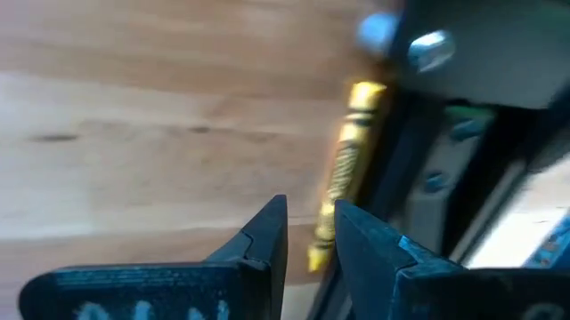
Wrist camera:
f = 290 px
gripper move toward the yellow crayon at (346, 169): Right: 13 mm / up: 11 mm / forward: 14 mm
